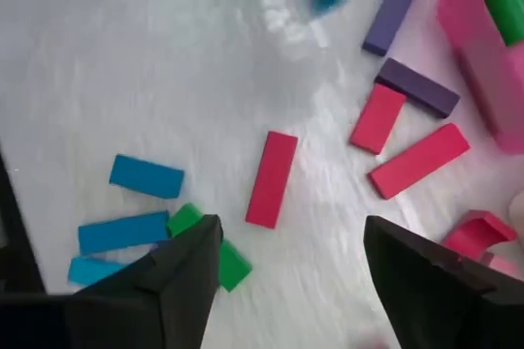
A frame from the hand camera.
[request] From the camera's view, which way should the gripper move to get away from the purple block near column 397, row 77: right or left?
[reply] left
[request] If you read the image row by row starting at the top edge, which of the purple block near column 397, row 77 or the green block near column 187, row 216 comes up first?
[reply] the purple block
[request] Pushing the green block near column 187, row 216 away from the purple block near column 397, row 77: left or right, camera view?
[reply] left
[request] To keep the red block near column 280, row 144 from colliding with the green block near column 187, row 216, which sideways direction in the image should it not be moved, left or right?
[reply] left
